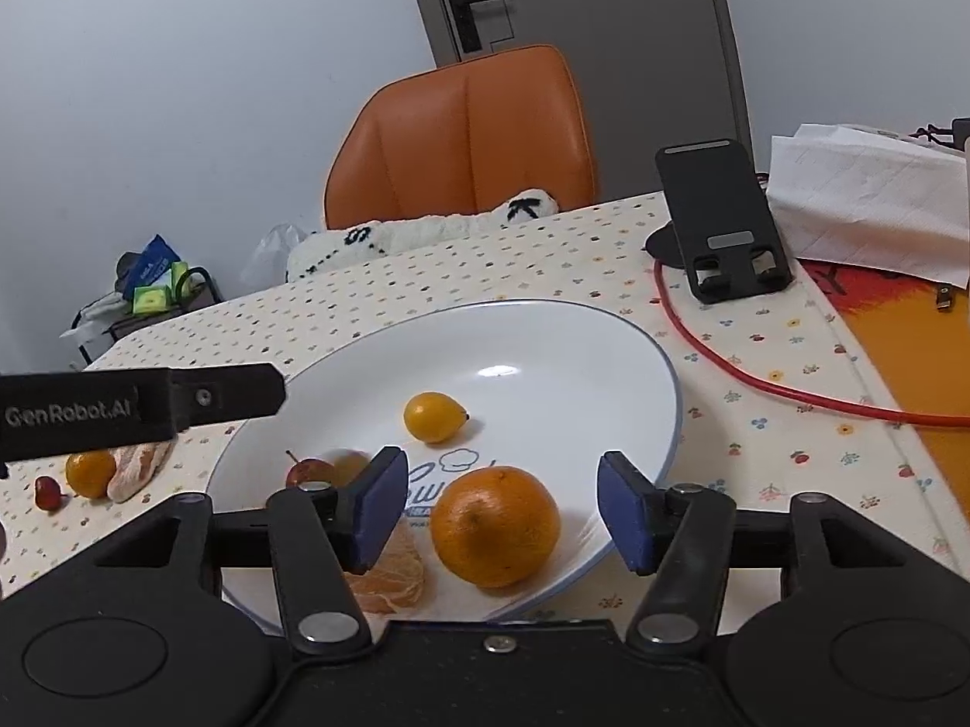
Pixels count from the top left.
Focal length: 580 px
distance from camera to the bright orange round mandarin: 17.4cm
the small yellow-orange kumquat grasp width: 2.6cm
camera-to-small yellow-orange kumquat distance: 26.5cm
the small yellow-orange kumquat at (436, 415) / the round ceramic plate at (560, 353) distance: 6.7cm
